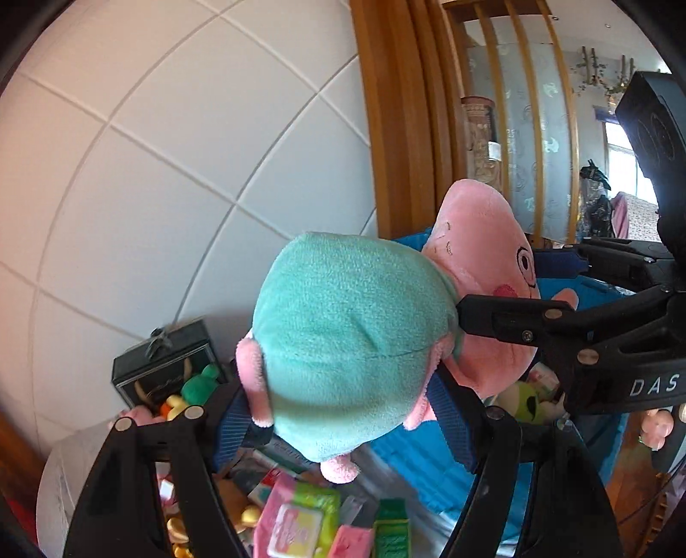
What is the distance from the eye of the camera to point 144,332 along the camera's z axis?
0.552 metres

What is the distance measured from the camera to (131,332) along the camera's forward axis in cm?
52.2

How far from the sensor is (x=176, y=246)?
0.575 meters

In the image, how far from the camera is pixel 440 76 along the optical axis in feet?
2.584

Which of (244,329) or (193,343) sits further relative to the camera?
(244,329)

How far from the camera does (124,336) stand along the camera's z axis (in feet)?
1.660

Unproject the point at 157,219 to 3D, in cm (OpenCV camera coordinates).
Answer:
(-46.1, -17.1, 52.9)

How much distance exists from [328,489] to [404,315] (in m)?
0.450

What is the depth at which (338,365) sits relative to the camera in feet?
0.318

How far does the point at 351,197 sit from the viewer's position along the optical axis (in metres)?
0.939

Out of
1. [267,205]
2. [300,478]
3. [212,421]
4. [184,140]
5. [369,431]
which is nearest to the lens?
[212,421]

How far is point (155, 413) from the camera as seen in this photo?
0.472 metres

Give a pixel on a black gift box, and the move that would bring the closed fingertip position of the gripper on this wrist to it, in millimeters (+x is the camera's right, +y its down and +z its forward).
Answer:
(167, 365), offset (-399, 144, 365)

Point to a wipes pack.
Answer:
(299,515)

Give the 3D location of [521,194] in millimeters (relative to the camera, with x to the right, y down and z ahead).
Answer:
(1032, -534, 1178)

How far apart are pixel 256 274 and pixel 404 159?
2.099 ft

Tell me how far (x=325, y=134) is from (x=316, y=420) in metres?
0.896

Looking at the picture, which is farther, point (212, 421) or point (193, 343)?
point (193, 343)

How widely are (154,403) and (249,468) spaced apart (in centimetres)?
28.3
